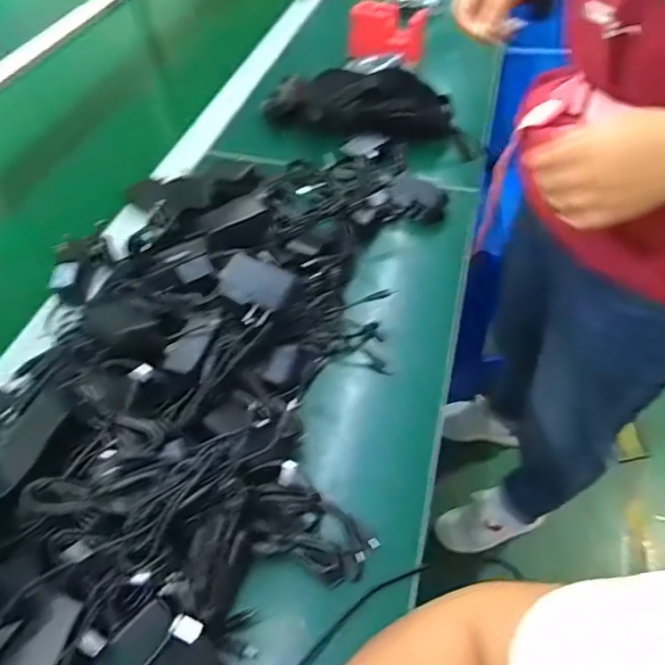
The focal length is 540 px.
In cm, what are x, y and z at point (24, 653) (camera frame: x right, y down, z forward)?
(-20.7, 21.6, 36.3)

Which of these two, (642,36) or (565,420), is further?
(565,420)

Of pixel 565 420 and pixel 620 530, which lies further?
pixel 620 530

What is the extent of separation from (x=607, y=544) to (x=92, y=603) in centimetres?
113.8

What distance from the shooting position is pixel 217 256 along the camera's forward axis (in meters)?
0.55

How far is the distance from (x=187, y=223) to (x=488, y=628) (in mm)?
494

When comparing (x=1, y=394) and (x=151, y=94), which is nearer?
(x=1, y=394)

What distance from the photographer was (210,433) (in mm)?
448

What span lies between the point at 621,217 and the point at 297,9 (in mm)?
904

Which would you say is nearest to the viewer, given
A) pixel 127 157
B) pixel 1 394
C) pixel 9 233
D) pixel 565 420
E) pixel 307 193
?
pixel 1 394

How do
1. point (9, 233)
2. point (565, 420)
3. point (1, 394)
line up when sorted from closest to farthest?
point (1, 394), point (565, 420), point (9, 233)

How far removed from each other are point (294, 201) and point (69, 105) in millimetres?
812

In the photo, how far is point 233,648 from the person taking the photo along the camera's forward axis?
38.8cm

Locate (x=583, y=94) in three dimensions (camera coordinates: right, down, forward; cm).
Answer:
(25.9, -24.6, 55.8)

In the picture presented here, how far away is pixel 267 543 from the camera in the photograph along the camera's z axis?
1.374 feet

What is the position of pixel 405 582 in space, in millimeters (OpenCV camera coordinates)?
(57, 197, 425)

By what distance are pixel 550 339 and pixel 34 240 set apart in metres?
1.05

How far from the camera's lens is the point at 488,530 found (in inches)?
42.68

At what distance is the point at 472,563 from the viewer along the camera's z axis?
3.751 ft

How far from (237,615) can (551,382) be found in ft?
1.81

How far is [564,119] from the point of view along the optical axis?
23.14 inches

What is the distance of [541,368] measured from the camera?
2.539 ft

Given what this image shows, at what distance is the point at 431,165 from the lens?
78.9cm
